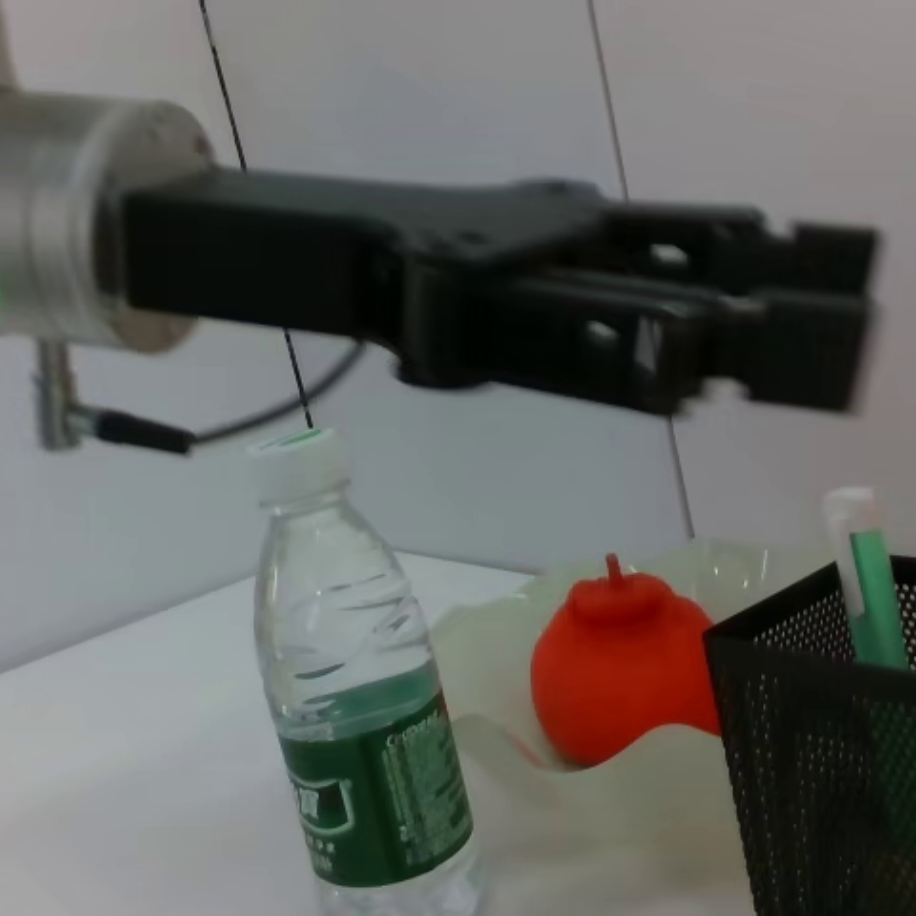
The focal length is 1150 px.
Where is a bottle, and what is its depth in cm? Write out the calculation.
Location: (340, 630)
Edges: (268, 702), (433, 662)
Size in the image = sqrt((433 - 268)**2 + (702 - 662)**2) = 170 px
Physical size ~ 5.7 cm
Distance from the camera = focal length * physical size / size in the image = 1150 * 5.7 / 170 = 38.6 cm
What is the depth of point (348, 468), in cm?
38.5
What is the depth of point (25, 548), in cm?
85.8
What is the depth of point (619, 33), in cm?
57.1
